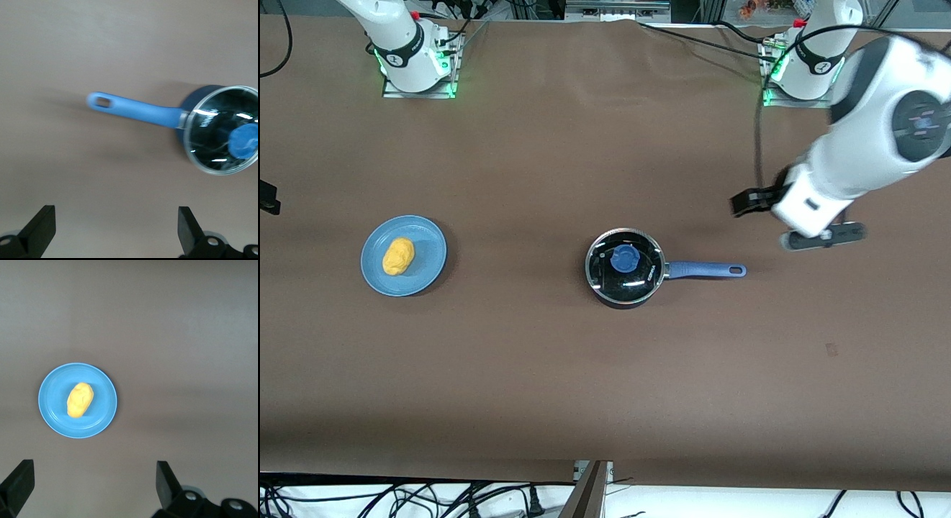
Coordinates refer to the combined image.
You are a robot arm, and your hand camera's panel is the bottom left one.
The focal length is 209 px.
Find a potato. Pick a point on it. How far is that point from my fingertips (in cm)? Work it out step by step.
Where the fingertips would meet: at (97, 465), depth ≈ 16.4 cm
Potato: at (79, 401), depth ≈ 48.7 cm
Ahead = object depth - fingertip depth = 48.7 - 16.4 = 32.3 cm
Right of the fingertips ≈ -6.2 cm
Down from the fingertips ≈ -3.3 cm
Total distance = √(ahead² + right² + down²) = √(32.3² + (-6.2)² + (-3.3)²) = 33.1 cm
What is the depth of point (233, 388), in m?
0.553
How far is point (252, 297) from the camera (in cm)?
50.5
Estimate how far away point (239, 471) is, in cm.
60.2
